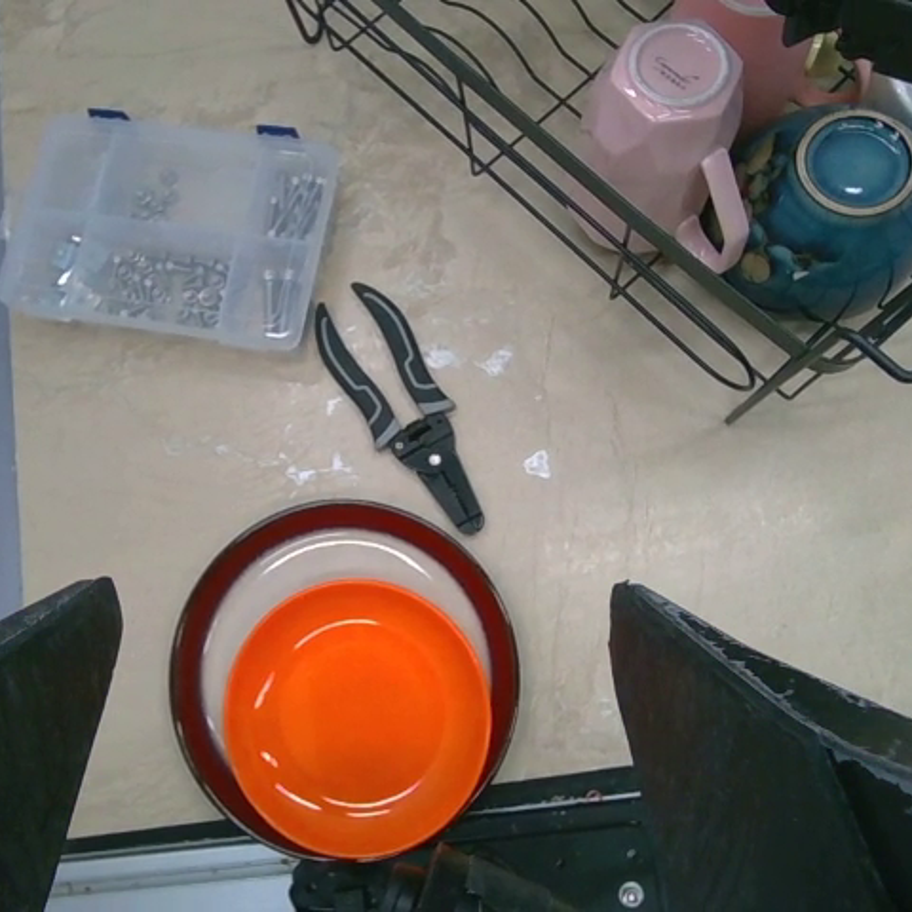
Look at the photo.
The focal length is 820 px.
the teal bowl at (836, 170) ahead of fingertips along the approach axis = 0.310 metres
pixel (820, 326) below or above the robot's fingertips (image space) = Above
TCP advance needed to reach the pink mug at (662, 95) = 0.307 metres
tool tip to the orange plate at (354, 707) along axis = 0.128 metres
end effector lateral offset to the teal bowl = 0.231 metres to the right
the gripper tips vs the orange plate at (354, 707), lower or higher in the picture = Higher
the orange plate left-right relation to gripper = Left
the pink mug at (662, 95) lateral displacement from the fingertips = 0.131 metres to the right
